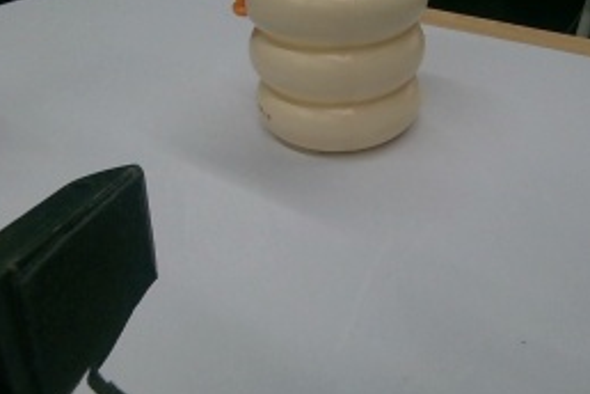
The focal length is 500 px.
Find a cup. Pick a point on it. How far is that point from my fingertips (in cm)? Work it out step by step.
Where the fingertips would meet: at (392, 198), depth ≈ 11.2 cm
Cup: at (339, 44), depth ≈ 24.8 cm
Forward = object depth - fingertip depth = 24.8 - 11.2 = 13.6 cm
Right of the fingertips ≈ -1.6 cm
Down from the fingertips ≈ -6.8 cm
Straight-line distance = √(forward² + right² + down²) = √(13.6² + (-1.6)² + (-6.8)²) = 15.3 cm
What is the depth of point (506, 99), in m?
0.344
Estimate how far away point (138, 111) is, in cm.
33.8
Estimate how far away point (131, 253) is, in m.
0.079
